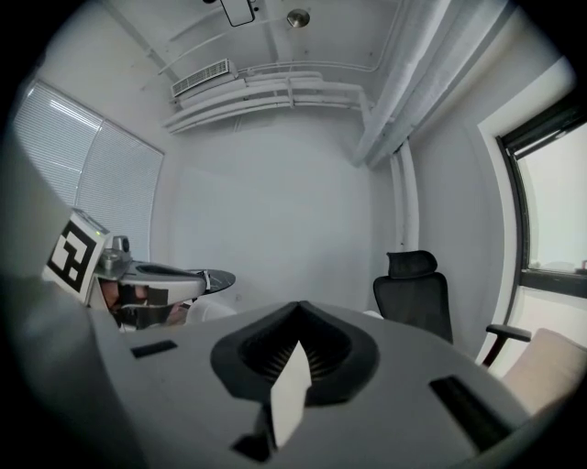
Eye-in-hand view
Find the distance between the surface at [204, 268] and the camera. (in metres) 1.62
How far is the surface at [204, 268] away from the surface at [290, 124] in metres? 2.31
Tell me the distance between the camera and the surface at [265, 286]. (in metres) 1.54
